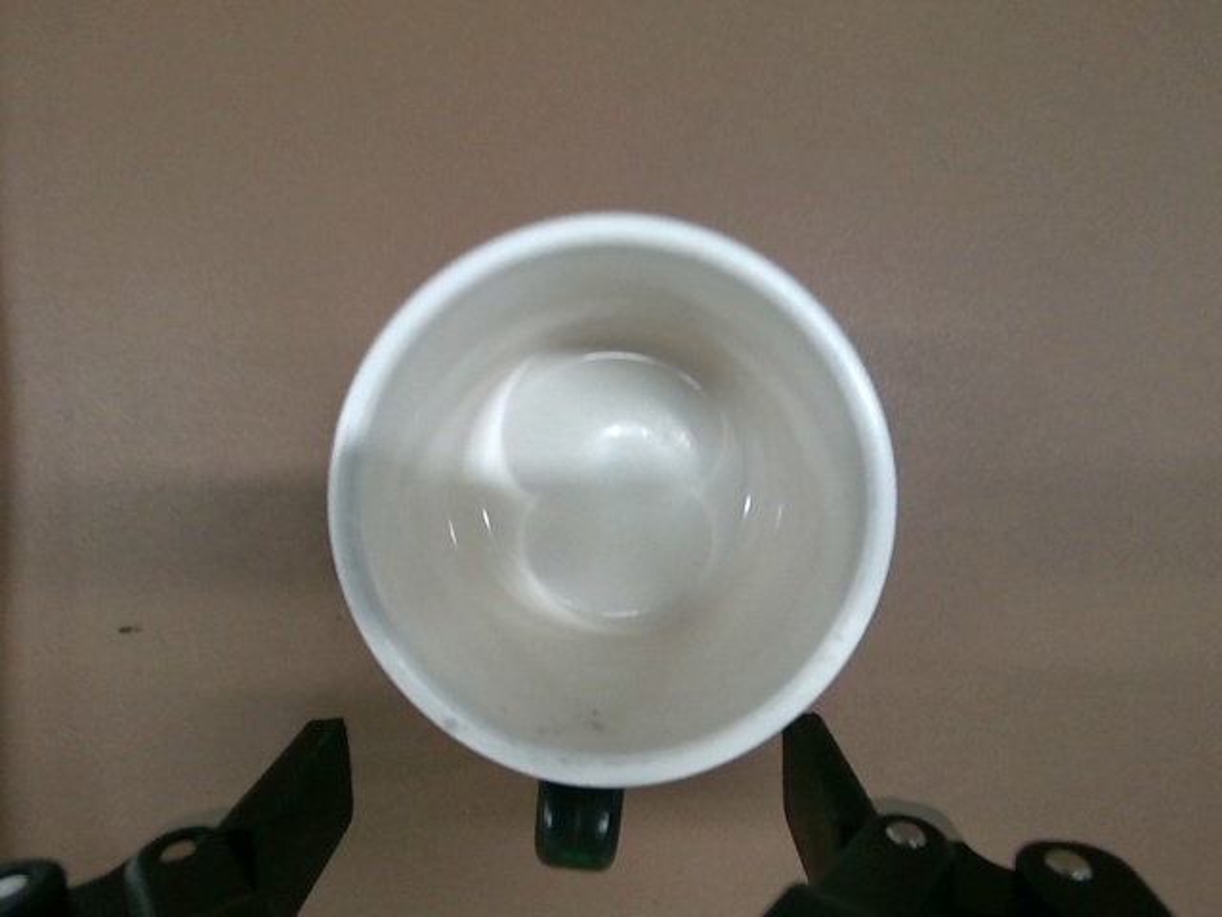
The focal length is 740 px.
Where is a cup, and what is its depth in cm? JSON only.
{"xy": [613, 482], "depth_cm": 19.8}
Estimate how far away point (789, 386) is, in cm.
15.0
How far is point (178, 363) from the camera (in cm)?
20.7
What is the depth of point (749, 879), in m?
0.200
